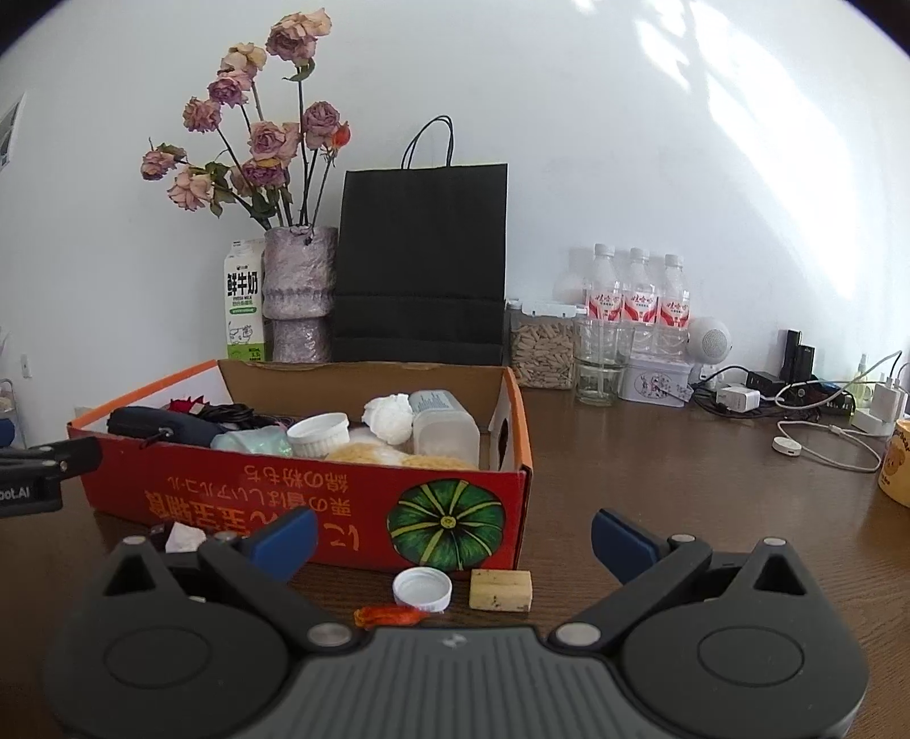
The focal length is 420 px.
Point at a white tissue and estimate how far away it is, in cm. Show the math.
Pixel: (390, 416)
Opposite edges: (367, 425), (413, 416)
Size in the image = √((413 - 367)² + (425 - 416)²) = 47 px
Real size ≈ 3.2 cm
Depth = focal length × real size / size in the image = 420 × 3.2 / 47 = 28.6 cm
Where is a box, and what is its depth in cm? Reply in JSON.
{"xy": [194, 486], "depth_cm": 21.0}
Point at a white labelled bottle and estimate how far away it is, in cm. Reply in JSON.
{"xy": [640, 291], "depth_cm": 61.1}
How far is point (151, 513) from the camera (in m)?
0.225
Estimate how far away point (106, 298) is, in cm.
77.5
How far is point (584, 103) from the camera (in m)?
0.554
